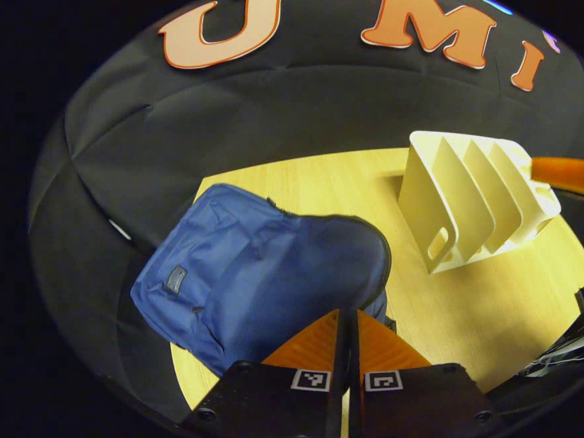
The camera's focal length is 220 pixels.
* **the bookshelf at pixel (474, 197) / the schoolbag at pixel (250, 270) distance:** 15.4 in
* **farther item, the schoolbag at pixel (250, 270) vs the surface at (350, 207):** the surface at (350, 207)
* **the surface at (426, 173) depth (from camera):** 11.4 in
* **depth of the bookshelf at pixel (474, 197):** 10.2 in
* **measured depth of the surface at (415, 92):** 15.6 in
* **the surface at (461, 330) distance from viewpoint:** 9.0 in
* **the surface at (343, 157) to the surface at (516, 173) dist:** 19.3 in
